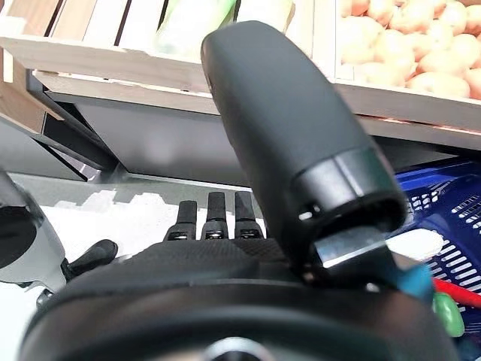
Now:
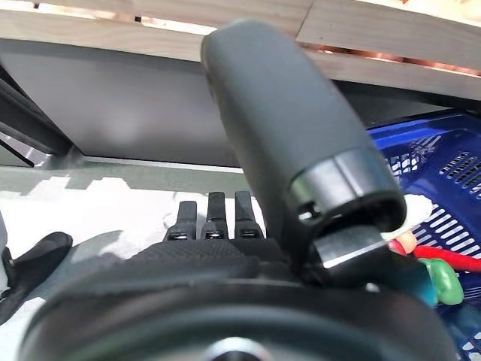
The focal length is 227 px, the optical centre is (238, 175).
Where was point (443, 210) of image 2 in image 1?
[454, 247]
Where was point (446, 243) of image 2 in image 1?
[455, 277]
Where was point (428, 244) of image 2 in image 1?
[438, 276]
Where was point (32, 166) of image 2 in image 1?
[85, 180]
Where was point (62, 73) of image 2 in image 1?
[124, 116]
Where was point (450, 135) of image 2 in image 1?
[461, 180]
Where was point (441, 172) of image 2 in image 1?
[453, 211]
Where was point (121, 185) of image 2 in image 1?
[158, 200]
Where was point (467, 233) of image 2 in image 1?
[475, 270]
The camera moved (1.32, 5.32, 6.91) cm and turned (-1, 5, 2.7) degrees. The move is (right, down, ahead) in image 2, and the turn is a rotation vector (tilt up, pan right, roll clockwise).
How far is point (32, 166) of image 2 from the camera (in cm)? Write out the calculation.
Same point in image 1: (85, 180)
Lens distortion: small
Corrected for the turn = (85, 180) rotated by (1, -5, -2.7) degrees = (55, 184)
Parallax in x = 55 - 32 = 23 px
Pixels from centre = 55 - 238 = -183 px
Depth = (focal length * move right - pixels from centre * move ahead) / parallax = (227 * 1.32 - (-183) * 6.91) / 23 = (299.64 - (-1264.53)) / 23 = 1564.17 / 23 = 68.0 cm
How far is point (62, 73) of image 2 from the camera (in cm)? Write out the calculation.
Same point in image 1: (124, 116)
Lens distortion: small
Corrected for the turn = (124, 116) rotated by (1, -5, -2.7) degrees = (94, 115)
Parallax in y = 115 - 73 = 42 px
Pixels from centre = 115 - 175 = -60 px
Depth = (focal length * move down - pixels from centre * move ahead) / parallax = (227 * 5.32 - (-60) * 6.91) / 42 = (1207.64 - (-414.6)) / 42 = 1622.24 / 42 = 38.6 cm
